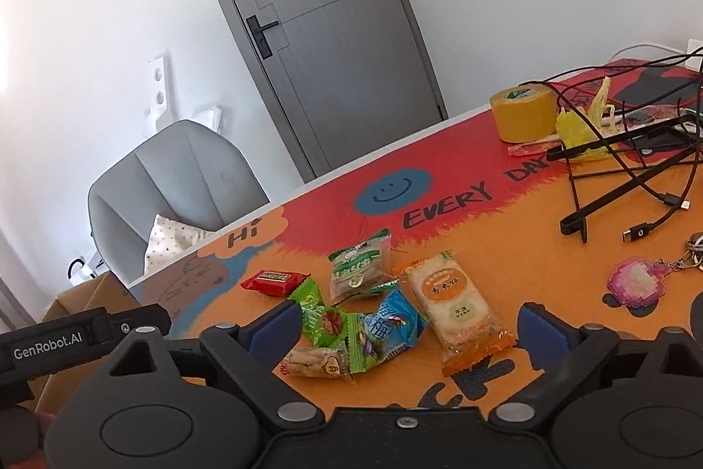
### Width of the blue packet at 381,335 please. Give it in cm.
3.3 centimeters

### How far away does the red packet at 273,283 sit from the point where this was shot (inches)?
12.5 inches

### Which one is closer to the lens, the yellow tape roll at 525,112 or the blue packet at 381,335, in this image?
the blue packet

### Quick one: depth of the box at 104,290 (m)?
0.261 meters

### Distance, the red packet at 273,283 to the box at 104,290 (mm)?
176 millimeters

